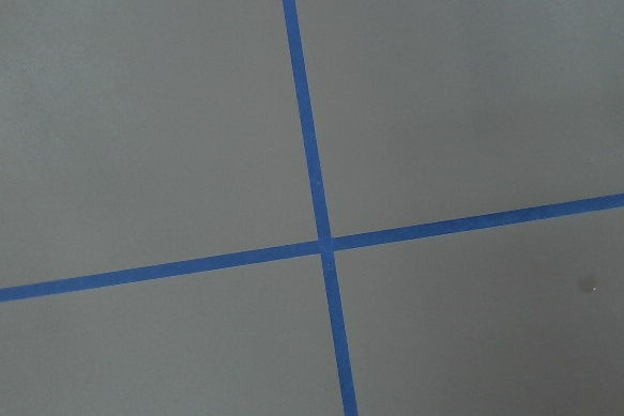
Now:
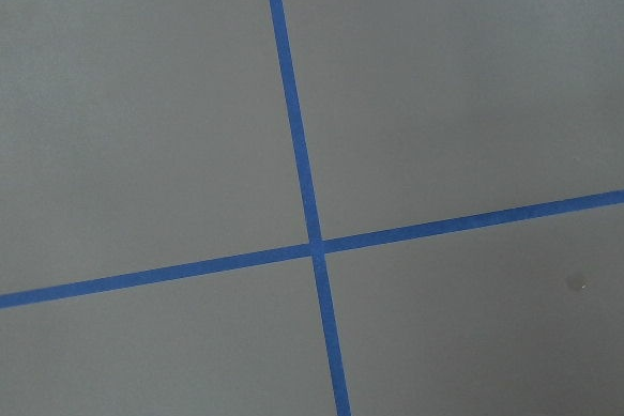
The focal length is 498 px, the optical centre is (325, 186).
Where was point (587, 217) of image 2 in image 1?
[599, 219]
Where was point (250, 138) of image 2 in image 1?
[261, 133]
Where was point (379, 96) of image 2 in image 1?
[391, 93]
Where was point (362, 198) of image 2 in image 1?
[372, 196]
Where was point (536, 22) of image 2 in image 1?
[552, 21]
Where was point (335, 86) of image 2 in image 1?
[347, 82]
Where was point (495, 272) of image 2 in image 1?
[505, 272]
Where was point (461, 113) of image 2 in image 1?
[474, 112]
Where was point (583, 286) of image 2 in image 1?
[595, 288]
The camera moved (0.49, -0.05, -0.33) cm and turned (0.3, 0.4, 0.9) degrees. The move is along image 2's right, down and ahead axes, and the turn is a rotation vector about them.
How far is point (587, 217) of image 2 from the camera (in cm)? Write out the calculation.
Same point in image 1: (599, 219)
Lens distortion: small
Without the rotation = (599, 219) rotated by (-0.3, -0.4, -0.9) degrees = (595, 217)
Shift in x = 595 - 587 = 8 px, too small to triangulate
Depth ≈ 37.5 cm
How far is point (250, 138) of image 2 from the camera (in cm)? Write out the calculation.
Same point in image 1: (261, 133)
Lens distortion: small
Without the rotation = (261, 133) rotated by (-0.3, -0.4, -0.9) degrees = (257, 137)
Shift in x = 257 - 250 = 7 px, too small to triangulate
Depth ≈ 38.5 cm
